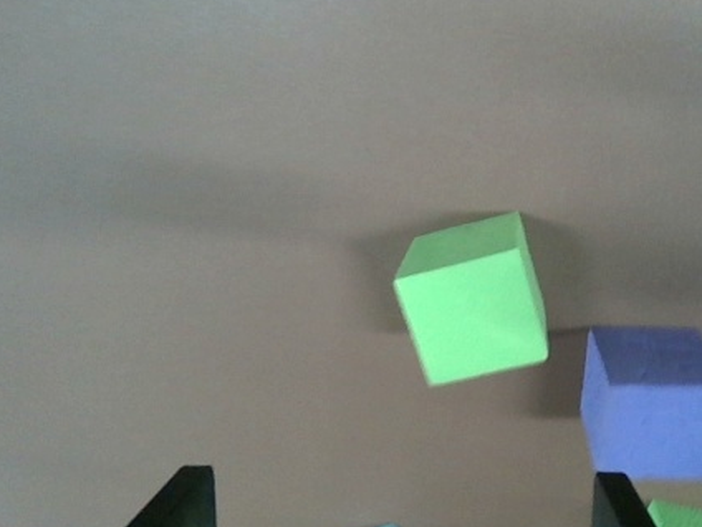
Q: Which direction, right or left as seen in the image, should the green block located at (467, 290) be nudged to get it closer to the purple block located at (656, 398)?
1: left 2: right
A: 2: right
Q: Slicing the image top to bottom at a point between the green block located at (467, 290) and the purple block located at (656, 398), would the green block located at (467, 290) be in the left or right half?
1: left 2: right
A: 1: left
